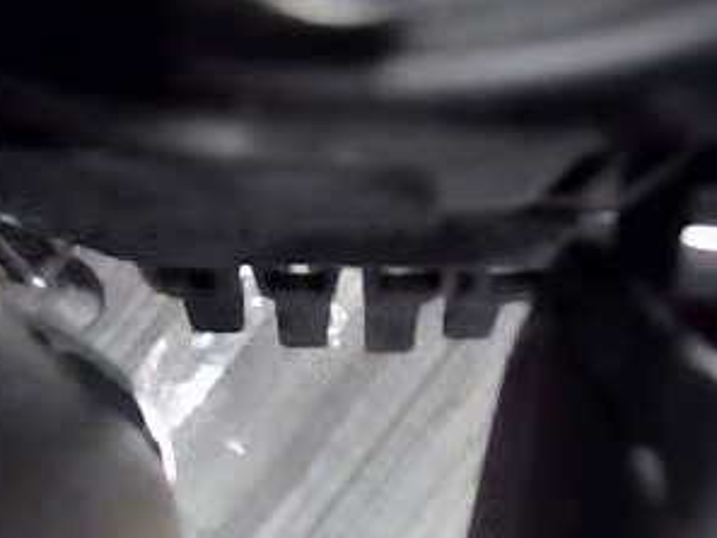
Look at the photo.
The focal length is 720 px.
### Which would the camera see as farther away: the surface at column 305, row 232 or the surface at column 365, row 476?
The surface at column 365, row 476

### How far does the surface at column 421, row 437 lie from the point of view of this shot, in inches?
Around 28.1 inches

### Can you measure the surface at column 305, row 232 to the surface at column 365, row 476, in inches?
Around 26.3 inches

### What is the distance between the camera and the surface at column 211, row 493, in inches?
Around 25.3 inches

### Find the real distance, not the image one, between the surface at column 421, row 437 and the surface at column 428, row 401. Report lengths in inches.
Around 1.5 inches

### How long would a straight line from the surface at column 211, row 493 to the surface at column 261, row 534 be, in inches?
Around 2.7 inches

